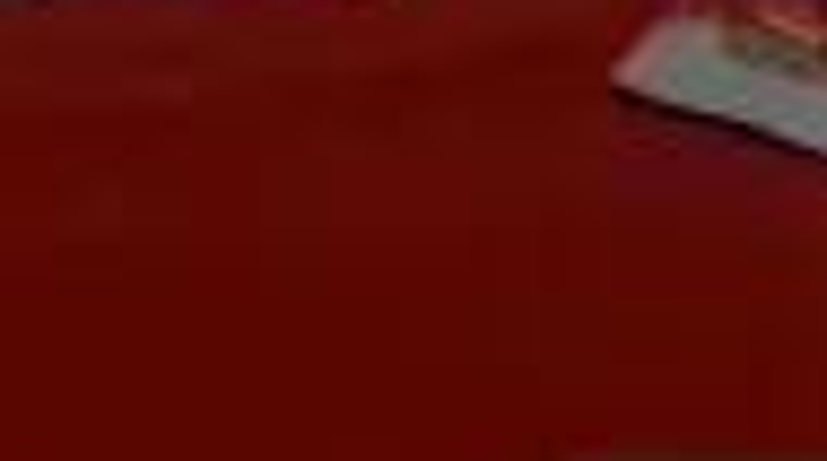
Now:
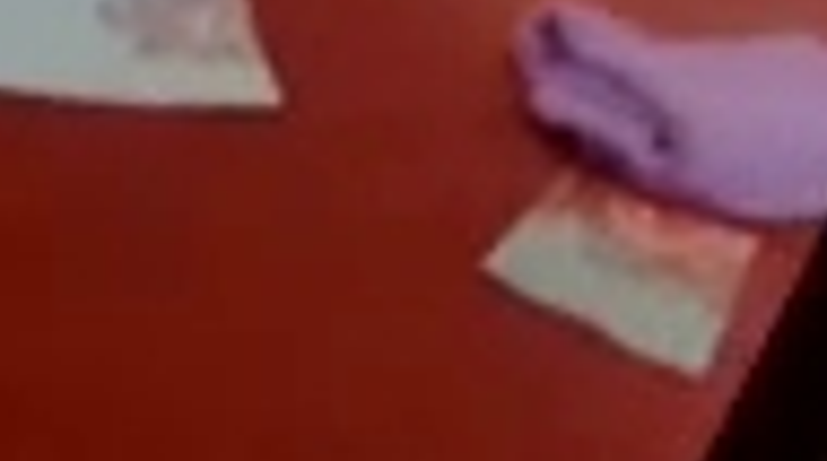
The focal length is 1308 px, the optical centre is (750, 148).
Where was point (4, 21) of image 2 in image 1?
out of view
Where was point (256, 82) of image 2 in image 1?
out of view
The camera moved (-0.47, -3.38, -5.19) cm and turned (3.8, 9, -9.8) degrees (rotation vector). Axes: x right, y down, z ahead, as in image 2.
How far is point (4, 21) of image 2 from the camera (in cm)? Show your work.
Match in image 1: out of view, so can't triangulate
Estimated depth ~ 31.2 cm
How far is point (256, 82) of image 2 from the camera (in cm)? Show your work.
Match in image 1: out of view, so can't triangulate
Estimated depth ~ 34.0 cm
